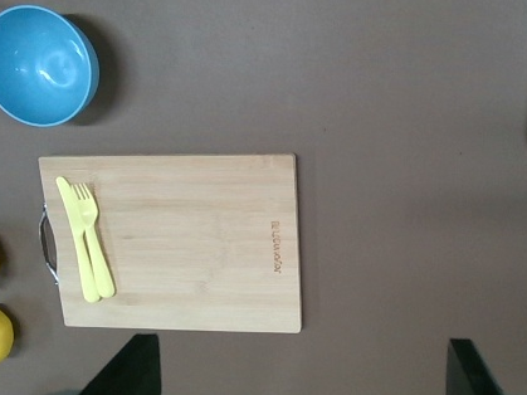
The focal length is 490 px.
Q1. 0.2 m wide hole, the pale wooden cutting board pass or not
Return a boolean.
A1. False

